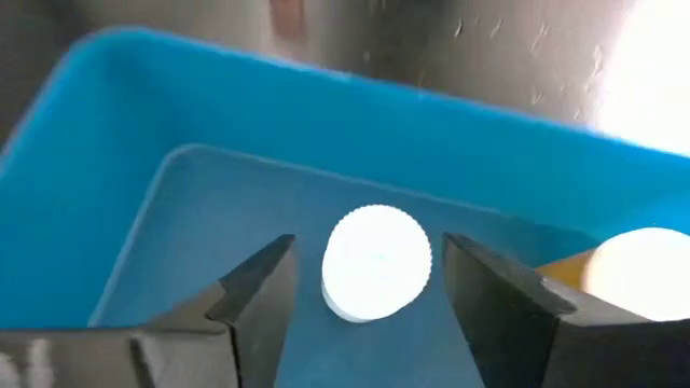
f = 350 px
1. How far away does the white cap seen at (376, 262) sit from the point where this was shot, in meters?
0.094m
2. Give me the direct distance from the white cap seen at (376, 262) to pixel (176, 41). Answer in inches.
3.8in
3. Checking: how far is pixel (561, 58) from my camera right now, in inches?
8.1in
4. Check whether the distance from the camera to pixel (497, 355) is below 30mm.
no
